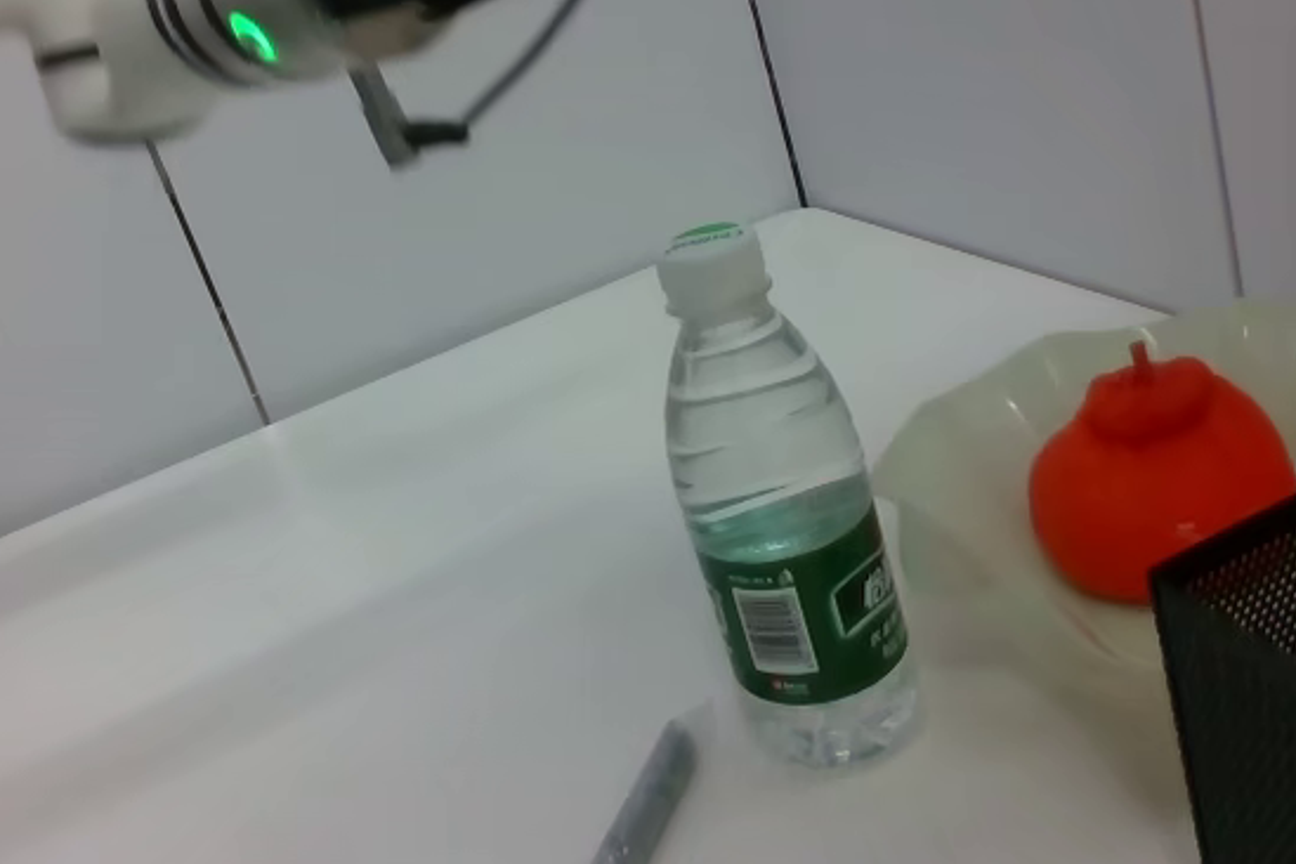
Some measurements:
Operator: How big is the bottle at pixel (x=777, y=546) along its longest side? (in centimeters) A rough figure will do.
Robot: Somewhere around 18 cm.
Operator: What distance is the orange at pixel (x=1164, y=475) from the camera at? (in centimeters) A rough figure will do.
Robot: Depth: 48 cm.
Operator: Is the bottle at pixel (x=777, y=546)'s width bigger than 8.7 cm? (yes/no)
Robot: no
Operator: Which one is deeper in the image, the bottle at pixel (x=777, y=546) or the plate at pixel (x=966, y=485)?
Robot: the plate
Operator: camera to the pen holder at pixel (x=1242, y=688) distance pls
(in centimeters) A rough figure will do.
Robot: I'd say 31 cm.
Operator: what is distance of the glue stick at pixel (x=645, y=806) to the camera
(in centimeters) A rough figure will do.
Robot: The depth is 46 cm.
